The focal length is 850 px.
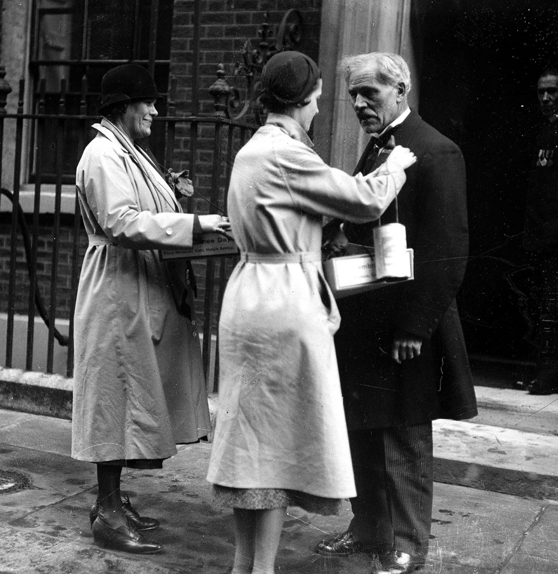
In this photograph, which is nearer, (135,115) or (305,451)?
(305,451)

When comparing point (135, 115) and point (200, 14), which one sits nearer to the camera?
point (135, 115)

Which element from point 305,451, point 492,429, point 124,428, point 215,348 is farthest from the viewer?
point 215,348

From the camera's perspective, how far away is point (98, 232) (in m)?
3.51

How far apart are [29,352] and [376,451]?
2987 millimetres

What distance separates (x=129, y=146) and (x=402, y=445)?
162 centimetres

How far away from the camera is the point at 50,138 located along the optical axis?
7.13 meters

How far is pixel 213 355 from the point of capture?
582 centimetres

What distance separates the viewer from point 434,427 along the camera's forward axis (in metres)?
4.89

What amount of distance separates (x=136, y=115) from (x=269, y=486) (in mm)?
1637

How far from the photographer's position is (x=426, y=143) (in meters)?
3.11

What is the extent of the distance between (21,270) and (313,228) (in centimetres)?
462

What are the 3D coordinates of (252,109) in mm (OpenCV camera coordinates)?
(-163, -1114, 5348)

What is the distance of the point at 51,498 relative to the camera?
4012 millimetres

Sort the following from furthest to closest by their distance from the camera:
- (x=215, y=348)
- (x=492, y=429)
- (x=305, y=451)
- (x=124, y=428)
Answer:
(x=215, y=348) → (x=492, y=429) → (x=124, y=428) → (x=305, y=451)

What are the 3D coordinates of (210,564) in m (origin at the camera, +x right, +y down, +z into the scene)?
(-0.27, 1.08, 3.32)

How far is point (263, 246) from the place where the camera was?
2.83 meters

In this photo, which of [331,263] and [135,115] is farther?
[135,115]

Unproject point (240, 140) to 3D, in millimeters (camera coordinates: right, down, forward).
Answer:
(-238, -900, 5242)

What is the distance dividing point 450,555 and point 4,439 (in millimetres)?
2732

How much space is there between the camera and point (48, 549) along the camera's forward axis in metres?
3.40

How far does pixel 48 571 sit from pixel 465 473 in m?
2.21

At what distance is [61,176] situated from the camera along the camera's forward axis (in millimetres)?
5301
